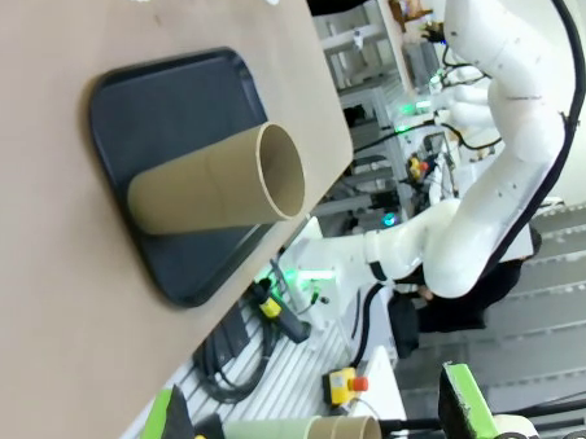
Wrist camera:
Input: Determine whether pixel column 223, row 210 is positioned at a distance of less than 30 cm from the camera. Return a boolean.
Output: false
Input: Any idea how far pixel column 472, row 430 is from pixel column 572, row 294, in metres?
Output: 4.363 m
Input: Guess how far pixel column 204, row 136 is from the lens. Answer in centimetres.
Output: Around 54.8 cm.
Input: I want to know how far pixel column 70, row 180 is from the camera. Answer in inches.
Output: 14.6 in from the camera.
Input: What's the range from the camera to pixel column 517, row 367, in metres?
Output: 3.295 m from the camera.
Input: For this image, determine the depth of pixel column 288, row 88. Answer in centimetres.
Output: Its depth is about 80.1 cm.
